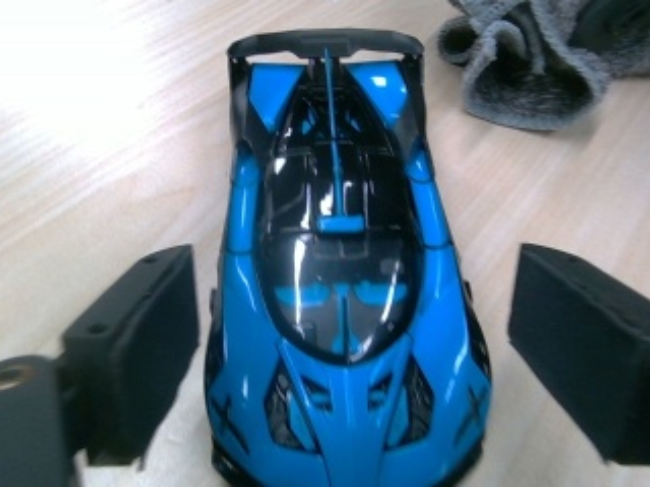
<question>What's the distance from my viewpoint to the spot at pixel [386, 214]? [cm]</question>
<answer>Relative to the camera, the spot at pixel [386, 214] sits at a depth of 11.9cm.</answer>
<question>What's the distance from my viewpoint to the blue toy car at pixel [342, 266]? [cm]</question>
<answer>Relative to the camera, the blue toy car at pixel [342, 266] sits at a depth of 11.2cm.</answer>
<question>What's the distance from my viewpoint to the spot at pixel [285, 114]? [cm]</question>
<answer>Relative to the camera, the spot at pixel [285, 114] sits at a depth of 13.4cm.</answer>
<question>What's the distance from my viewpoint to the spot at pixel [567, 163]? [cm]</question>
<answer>Relative to the camera, the spot at pixel [567, 163] sits at a depth of 17.2cm.</answer>
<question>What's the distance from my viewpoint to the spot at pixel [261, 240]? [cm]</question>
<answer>Relative to the camera, the spot at pixel [261, 240] sits at a depth of 11.6cm.</answer>
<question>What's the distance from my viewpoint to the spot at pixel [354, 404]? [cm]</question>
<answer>Relative to the camera, the spot at pixel [354, 404] sits at a depth of 9.7cm.</answer>
